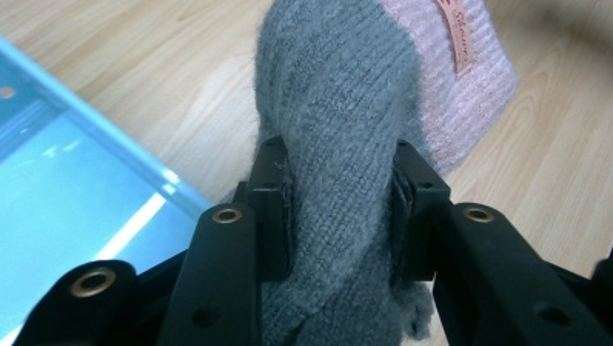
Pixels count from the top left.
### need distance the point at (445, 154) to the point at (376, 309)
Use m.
0.068

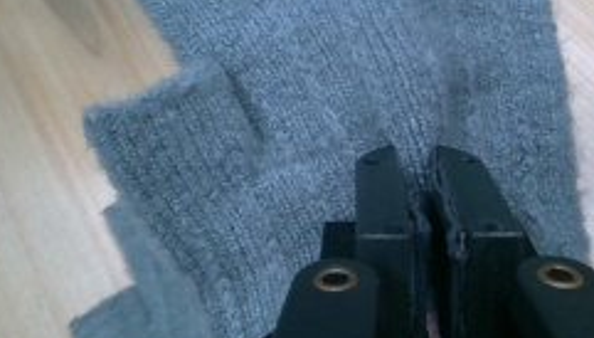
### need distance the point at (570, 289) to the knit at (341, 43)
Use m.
0.057

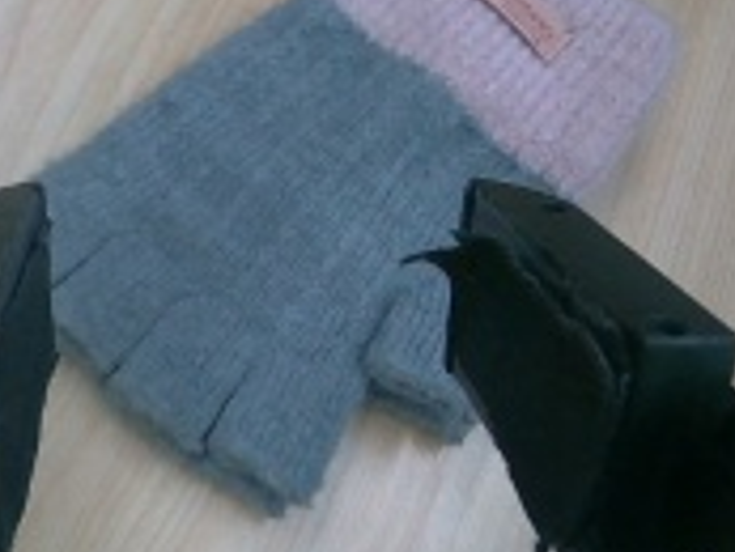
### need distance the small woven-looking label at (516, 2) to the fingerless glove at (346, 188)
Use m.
0.082

